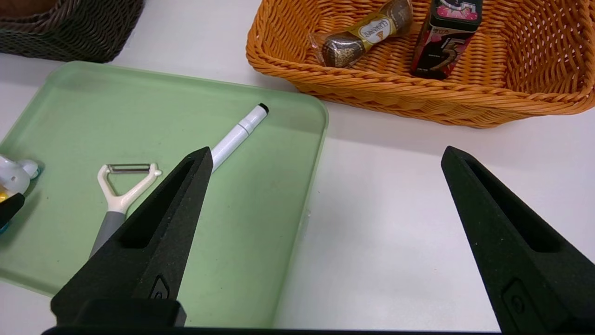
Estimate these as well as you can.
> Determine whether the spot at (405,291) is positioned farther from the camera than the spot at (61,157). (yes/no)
no
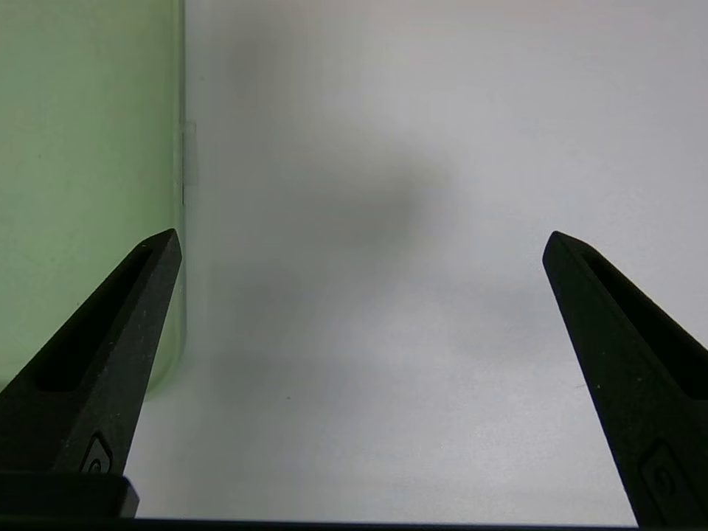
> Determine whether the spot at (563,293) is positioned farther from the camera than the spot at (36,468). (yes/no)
yes
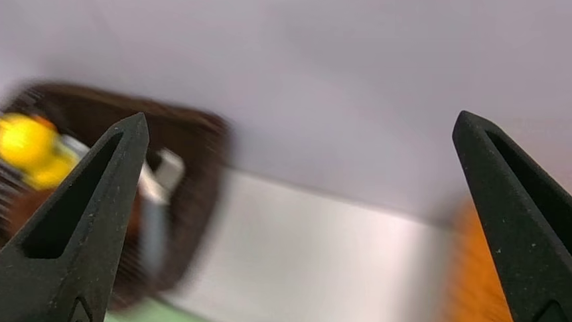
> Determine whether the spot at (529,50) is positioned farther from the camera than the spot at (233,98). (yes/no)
no
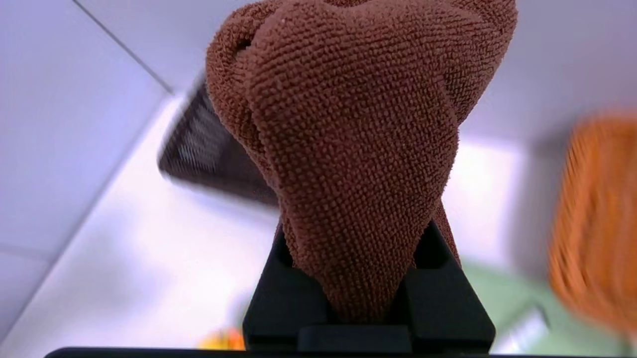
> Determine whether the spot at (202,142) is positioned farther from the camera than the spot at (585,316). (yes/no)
yes
